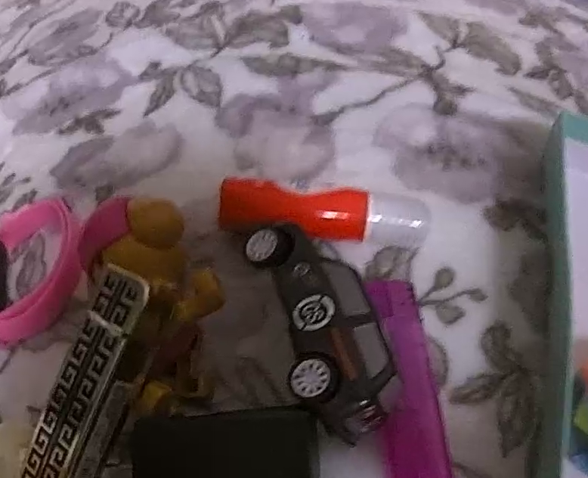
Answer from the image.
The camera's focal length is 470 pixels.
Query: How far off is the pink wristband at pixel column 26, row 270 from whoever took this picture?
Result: 182 millimetres
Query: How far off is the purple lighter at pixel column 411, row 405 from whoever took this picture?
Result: 131 millimetres
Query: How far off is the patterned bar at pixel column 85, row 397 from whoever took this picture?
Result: 112 millimetres
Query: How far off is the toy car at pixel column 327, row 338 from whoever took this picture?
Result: 120 millimetres
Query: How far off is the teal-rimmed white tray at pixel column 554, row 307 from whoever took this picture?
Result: 141 millimetres
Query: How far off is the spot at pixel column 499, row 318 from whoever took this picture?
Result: 155 millimetres
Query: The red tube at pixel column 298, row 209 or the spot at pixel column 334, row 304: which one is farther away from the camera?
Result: The red tube at pixel column 298, row 209
